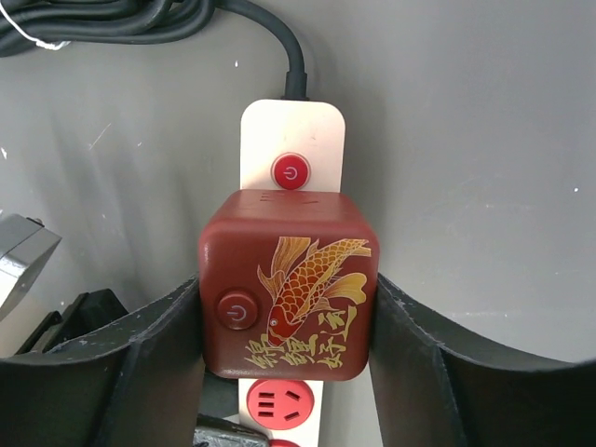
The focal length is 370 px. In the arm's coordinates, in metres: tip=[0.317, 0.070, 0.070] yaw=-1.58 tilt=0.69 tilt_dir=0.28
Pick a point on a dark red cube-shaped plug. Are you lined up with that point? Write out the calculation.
Dark red cube-shaped plug: at (289, 279)
Going straight down, the gripper lands at: (288, 276)
Gap right in the picture ≈ 0.010 m
Gap up in the picture ≈ 0.013 m
Picture right, in the arm's axes = (cos(yaw), sin(yaw)) = (cos(-1.58), sin(-1.58)) = (-0.009, -1.000)
Picture up, in the arm's axes = (-sin(yaw), cos(yaw)) = (1.000, -0.009)
Move = gap right · picture right + gap up · picture up = 0.010 · (-0.009, -1.000) + 0.013 · (1.000, -0.009) = (0.013, -0.010) m
Target = tip + move = (0.317, 0.070) + (0.013, -0.010) = (0.330, 0.060) m
Length of the move = √(0.013² + (-0.010)²) = 0.016 m
Lined up (within 0.02 m)? 0.016 < 0.02, so yes
